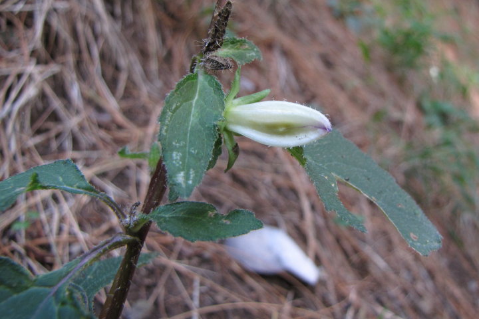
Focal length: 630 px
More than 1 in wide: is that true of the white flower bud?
No

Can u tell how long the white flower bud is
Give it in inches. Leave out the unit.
1.2

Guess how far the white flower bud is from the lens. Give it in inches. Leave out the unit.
7.0

